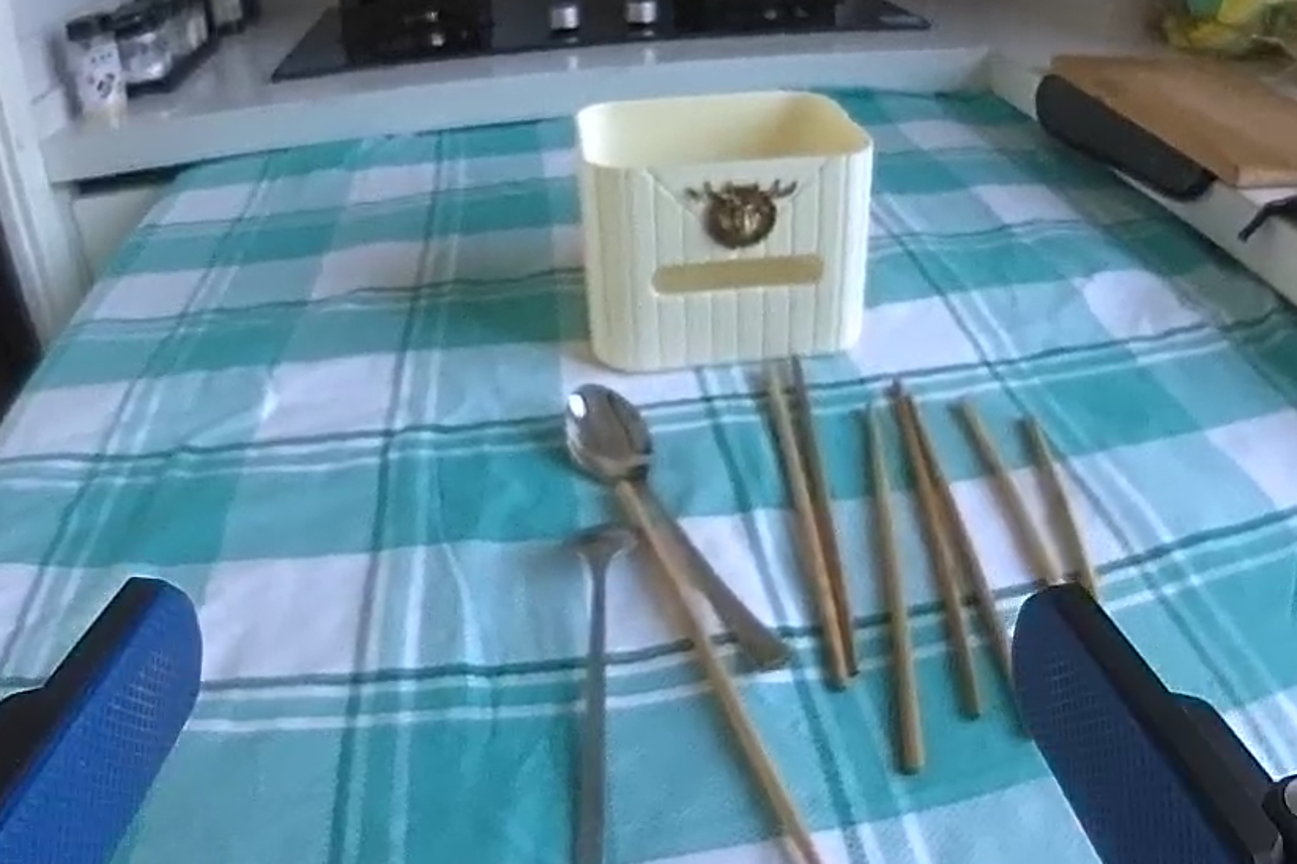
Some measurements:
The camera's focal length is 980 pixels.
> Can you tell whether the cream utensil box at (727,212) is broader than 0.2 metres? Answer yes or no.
No
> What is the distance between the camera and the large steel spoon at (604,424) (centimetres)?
Around 48.9 centimetres.
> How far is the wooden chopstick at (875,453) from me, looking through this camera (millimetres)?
Its depth is about 476 millimetres.
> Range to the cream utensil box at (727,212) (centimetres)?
Somewhere near 51.6 centimetres.
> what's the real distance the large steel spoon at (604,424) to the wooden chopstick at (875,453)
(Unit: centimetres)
Approximately 13.8 centimetres.
